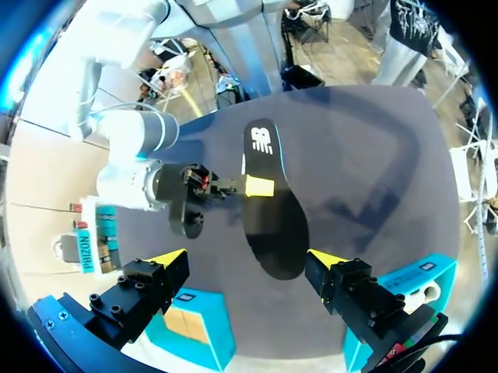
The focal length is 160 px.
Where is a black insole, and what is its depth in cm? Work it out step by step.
Pixel: (274, 221)
Edges: (242, 210), (292, 193)
Size in the image = √((292 - 242)² + (210 - 193)²) = 53 px
True size ≈ 7.4 cm
Distance = focal length · true size / size in the image = 160 · 7.4 / 53 = 22.3 cm
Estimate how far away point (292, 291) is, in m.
0.401
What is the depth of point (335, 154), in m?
0.417
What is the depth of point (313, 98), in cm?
45.4
